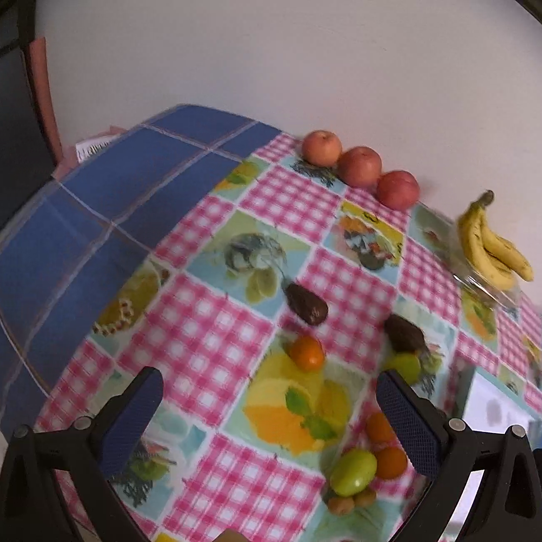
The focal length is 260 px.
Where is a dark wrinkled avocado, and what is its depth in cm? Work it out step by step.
Position in the image: (303, 302)
Edges: (286, 287), (325, 320)
Size in the image = √((325 - 286)² + (320 - 287)²) = 51 px
Real size ≈ 5.4 cm
Distance = focal length × real size / size in the image = 260 × 5.4 / 51 = 27.5 cm
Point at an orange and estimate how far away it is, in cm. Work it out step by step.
Position in the image: (308, 354)
Edges: (297, 365), (319, 342)
Size in the image = √((319 - 297)² + (365 - 342)²) = 32 px
Real size ≈ 3.0 cm
Distance = focal length × real size / size in the image = 260 × 3.0 / 32 = 24.4 cm
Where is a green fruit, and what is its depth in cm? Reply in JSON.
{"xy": [354, 471], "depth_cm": 18.0}
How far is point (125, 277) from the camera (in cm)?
26.3
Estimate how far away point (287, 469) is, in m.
0.203
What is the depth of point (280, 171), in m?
0.378
